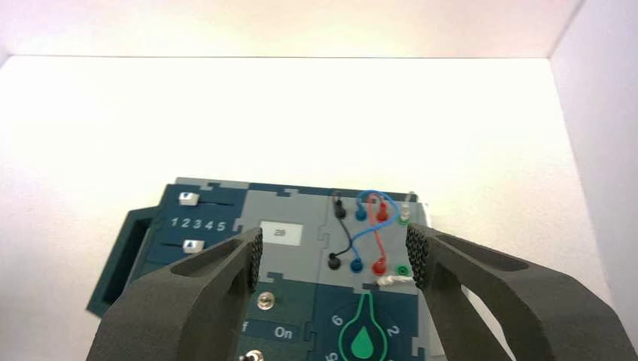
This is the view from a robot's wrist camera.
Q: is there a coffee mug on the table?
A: no, there's no coffee mug in view.
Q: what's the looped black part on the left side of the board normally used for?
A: carrying or holding the board
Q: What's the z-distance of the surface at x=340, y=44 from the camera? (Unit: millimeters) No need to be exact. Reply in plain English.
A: From the lens, the surface at x=340, y=44 is about 567 mm away.
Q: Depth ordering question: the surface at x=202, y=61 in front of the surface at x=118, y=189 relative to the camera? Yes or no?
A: No
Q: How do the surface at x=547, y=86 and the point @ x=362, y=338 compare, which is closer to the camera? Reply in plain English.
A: Comparing the surface at x=547, y=86 and the point @ x=362, y=338, the smaller distance from the camera belongs to the point @ x=362, y=338.
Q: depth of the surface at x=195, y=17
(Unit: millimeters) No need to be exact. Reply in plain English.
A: The distance from the camera to the surface at x=195, y=17 comes out to 559 mm.
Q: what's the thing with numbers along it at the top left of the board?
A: it's a slider with a white knob and the numbers 1 to 5.
